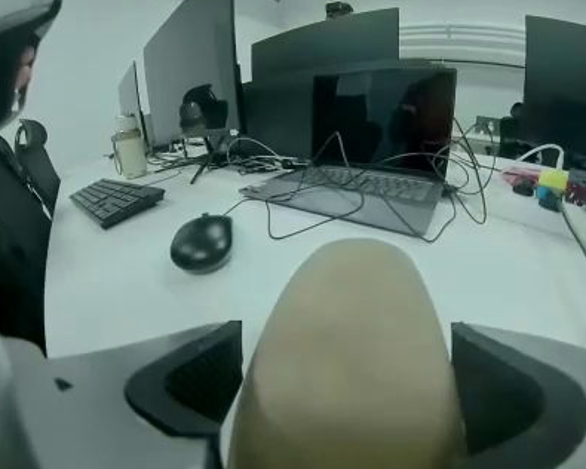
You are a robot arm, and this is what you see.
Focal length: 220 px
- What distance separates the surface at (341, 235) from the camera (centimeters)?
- 24.4 cm.
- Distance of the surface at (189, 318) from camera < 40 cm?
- Yes.
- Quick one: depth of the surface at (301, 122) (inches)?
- 21.1 in.
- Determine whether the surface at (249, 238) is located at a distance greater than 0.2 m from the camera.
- Yes.
